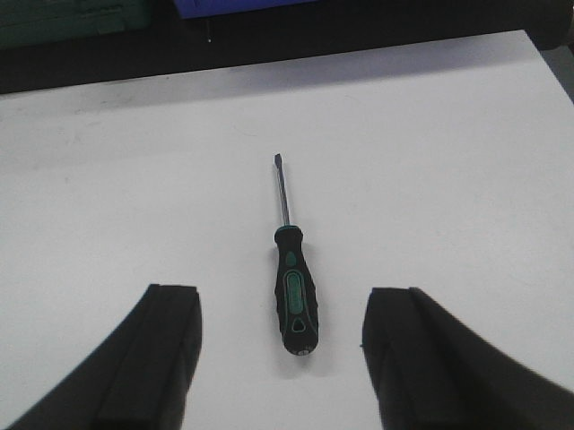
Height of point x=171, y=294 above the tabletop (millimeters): 236
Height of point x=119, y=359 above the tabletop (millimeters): 249
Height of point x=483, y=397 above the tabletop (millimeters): 254
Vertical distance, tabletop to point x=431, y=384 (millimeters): 246
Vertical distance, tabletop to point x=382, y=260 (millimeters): 0
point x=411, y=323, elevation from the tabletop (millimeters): 236
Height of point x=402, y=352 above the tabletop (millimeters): 242
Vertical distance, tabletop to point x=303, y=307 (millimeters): 32
